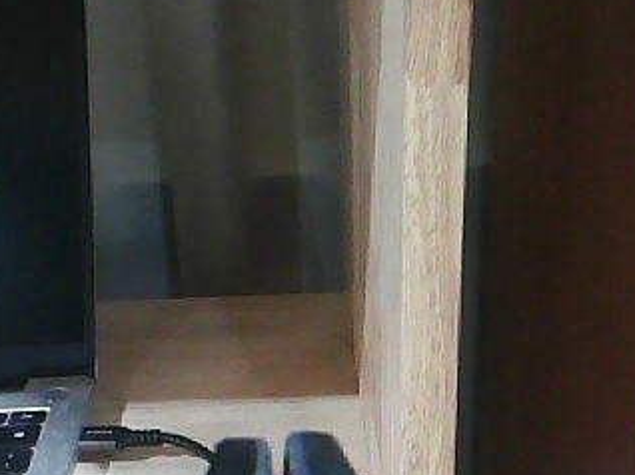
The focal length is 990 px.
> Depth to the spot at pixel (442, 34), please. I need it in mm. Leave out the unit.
270
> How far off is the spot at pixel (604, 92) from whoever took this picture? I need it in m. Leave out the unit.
0.527
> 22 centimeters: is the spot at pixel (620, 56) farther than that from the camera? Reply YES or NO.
YES.
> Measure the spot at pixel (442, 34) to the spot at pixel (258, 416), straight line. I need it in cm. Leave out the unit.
29.3
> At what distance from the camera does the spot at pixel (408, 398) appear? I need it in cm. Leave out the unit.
33.0
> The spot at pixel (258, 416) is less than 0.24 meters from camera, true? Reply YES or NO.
NO.
